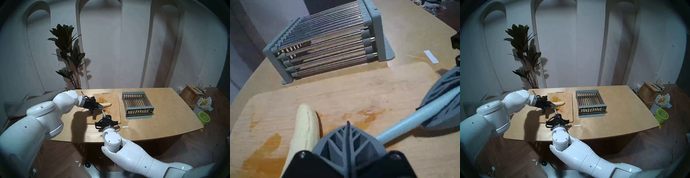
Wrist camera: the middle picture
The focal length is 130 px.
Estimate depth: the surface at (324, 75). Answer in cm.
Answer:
28.4 cm
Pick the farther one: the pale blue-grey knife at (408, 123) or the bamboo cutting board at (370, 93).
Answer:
the bamboo cutting board
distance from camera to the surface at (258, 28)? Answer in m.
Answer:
1.641 m
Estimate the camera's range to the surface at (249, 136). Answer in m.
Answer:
0.197 m
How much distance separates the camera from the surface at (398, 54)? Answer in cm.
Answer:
26.1 cm
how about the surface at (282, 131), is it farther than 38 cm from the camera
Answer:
no
